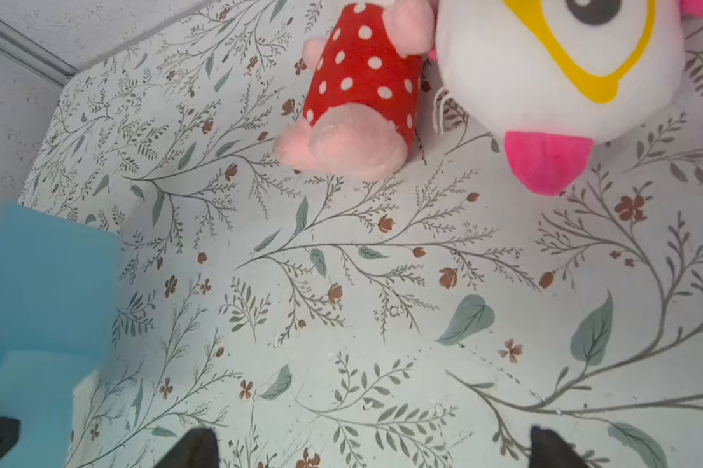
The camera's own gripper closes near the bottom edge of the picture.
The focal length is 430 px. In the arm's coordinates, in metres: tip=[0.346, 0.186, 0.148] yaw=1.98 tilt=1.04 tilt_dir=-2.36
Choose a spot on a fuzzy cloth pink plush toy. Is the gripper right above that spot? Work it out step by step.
Fuzzy cloth pink plush toy: at (364, 84)
Spot straight below the gripper: (522, 447)
Gap right in the picture ≈ -0.042 m
Gap up in the picture ≈ 0.169 m
Picture right, in the arm's axes = (cos(yaw), sin(yaw)) = (cos(1.98), sin(1.98)) = (-0.398, 0.917)
Picture up, in the arm's axes = (-sin(yaw), cos(yaw)) = (-0.917, -0.398)
Move = gap right × picture right + gap up × picture up = -0.042 × (-0.398, 0.917) + 0.169 × (-0.917, -0.398) = (-0.138, -0.106) m
New position = tip + move = (0.346, 0.186) + (-0.138, -0.106) = (0.208, 0.080) m
Length of the move = √((-0.138)² + (-0.106)²) = 0.174 m
Lined up (within 0.02 m)? 0.174 ≥ 0.02, so no
